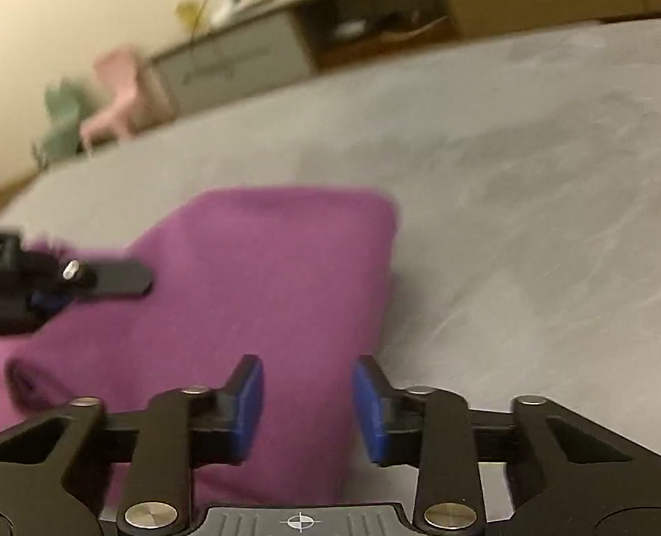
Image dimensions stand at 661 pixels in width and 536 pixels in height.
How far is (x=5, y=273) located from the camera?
0.183 metres

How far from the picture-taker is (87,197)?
629 mm

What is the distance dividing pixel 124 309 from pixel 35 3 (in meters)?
2.609

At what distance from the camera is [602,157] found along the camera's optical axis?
28.0cm

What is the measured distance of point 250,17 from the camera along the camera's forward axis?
1484 millimetres

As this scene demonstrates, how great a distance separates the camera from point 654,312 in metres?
0.189

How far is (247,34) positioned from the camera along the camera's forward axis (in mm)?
1530

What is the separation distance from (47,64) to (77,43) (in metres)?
0.273

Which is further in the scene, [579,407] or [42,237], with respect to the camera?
[42,237]

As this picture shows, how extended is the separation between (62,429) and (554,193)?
274 mm

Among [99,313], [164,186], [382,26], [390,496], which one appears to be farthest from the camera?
[382,26]

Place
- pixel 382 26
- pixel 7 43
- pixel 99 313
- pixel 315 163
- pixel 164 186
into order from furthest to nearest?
pixel 7 43, pixel 382 26, pixel 164 186, pixel 315 163, pixel 99 313

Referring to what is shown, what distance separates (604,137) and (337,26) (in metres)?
1.535

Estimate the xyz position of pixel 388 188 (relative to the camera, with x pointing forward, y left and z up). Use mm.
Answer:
(343, -40, 55)

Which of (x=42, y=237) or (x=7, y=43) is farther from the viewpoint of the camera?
(x=7, y=43)

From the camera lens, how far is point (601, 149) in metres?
0.286

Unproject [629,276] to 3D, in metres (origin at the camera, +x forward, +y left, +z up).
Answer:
(0.209, -0.141, -0.004)

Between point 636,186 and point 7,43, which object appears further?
point 7,43

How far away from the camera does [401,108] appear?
1.437 ft

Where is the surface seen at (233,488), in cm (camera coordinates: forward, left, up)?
(14.9, 3.0, -7.0)

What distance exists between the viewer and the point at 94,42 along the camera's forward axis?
6.838 feet

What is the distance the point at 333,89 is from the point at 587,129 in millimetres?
310

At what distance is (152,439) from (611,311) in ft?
0.651
